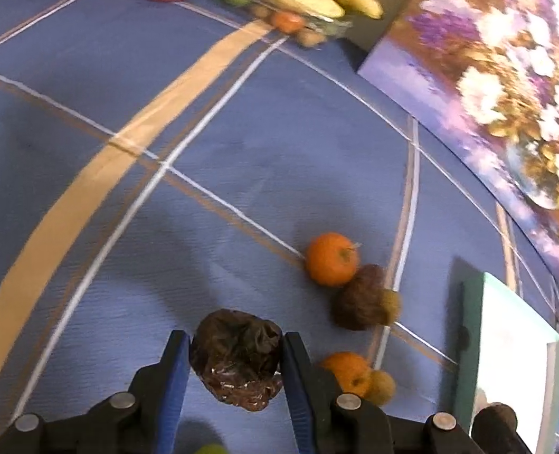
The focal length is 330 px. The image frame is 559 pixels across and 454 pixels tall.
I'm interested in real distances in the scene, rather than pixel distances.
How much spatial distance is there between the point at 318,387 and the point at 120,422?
0.05 metres

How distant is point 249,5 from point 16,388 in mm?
452

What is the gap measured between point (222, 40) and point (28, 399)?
35.6 centimetres

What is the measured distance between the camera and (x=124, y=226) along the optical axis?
0.589 ft

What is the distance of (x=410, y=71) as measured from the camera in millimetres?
368

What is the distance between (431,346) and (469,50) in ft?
1.17

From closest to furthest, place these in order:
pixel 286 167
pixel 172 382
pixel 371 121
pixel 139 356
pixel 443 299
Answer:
pixel 172 382
pixel 139 356
pixel 286 167
pixel 443 299
pixel 371 121

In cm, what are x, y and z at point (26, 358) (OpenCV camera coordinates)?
(-13.2, 6.8, 12.2)

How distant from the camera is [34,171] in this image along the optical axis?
0.543 feet

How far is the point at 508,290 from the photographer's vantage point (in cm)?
29.6

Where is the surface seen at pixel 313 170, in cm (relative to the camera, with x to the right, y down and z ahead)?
(2.9, -4.7, 26.7)

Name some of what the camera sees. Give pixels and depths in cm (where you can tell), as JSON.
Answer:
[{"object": "orange", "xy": [332, 259], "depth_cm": 20.6}, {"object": "brown shrivelled fruit", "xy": [359, 299], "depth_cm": 20.3}, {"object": "flower painting", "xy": [515, 93]}, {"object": "blue checked tabletop", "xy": [13, 158], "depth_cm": 16.1}]

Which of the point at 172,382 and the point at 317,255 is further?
the point at 317,255

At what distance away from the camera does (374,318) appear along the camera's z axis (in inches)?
8.10

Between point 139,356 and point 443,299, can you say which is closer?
point 139,356

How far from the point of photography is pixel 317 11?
0.33 m

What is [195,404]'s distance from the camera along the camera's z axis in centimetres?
15.4

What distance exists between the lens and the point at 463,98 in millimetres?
367
